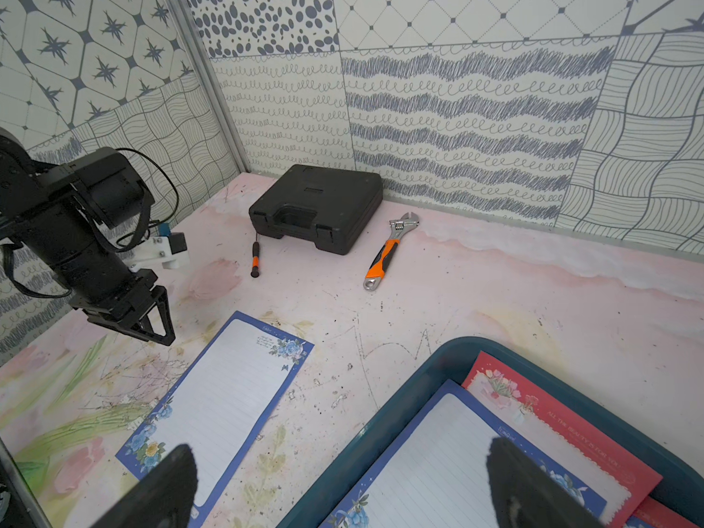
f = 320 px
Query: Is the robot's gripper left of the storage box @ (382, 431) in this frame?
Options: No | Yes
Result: Yes
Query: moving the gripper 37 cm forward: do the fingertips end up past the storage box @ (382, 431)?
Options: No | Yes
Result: Yes
